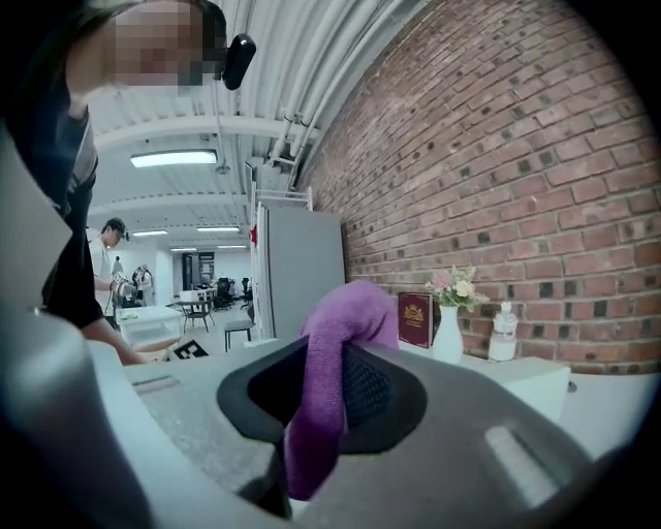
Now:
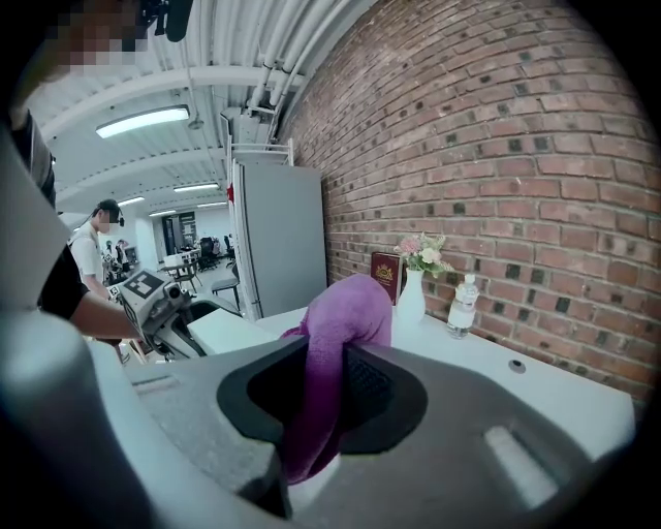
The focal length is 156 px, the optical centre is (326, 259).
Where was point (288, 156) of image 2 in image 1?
[307, 203]
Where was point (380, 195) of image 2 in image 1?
[402, 235]
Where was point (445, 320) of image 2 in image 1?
[485, 357]
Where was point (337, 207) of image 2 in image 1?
[357, 249]
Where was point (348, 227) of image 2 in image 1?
[370, 269]
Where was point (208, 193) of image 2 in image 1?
[228, 236]
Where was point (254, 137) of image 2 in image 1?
[275, 186]
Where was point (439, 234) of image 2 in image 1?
[468, 266]
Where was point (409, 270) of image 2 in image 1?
[443, 307]
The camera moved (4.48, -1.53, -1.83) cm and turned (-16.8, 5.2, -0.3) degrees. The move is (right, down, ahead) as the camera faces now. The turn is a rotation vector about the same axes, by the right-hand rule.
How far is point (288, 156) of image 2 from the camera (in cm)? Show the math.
Match in image 1: (307, 203)
Lens distortion: too large to triangulate
Depth ≈ 134.2 cm
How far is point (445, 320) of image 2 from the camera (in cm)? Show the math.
Match in image 1: (485, 357)
Lens distortion: too large to triangulate
Depth ≈ 48.1 cm
